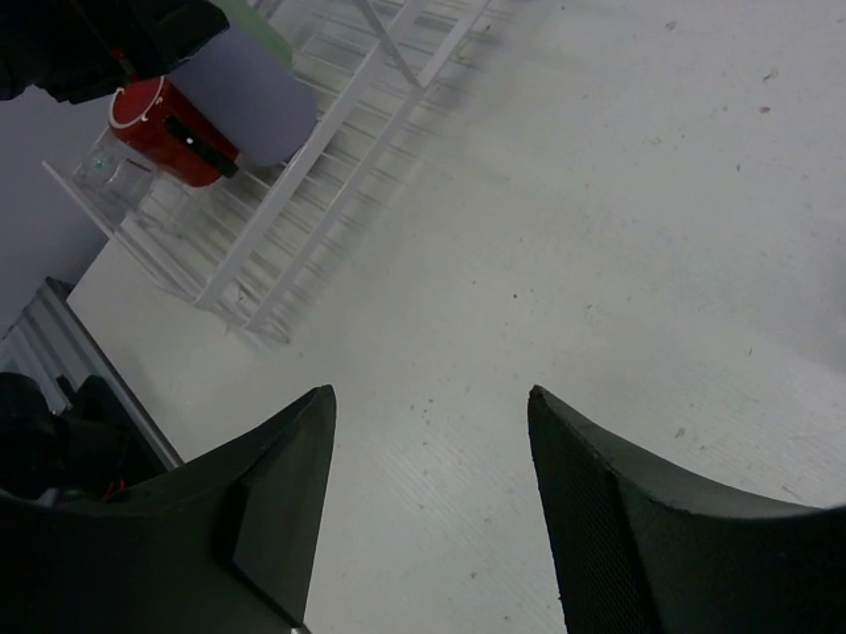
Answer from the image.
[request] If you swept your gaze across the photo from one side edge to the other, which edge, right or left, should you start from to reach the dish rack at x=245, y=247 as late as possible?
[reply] right
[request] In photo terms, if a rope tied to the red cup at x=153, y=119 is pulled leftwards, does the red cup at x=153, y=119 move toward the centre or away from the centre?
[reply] away from the centre
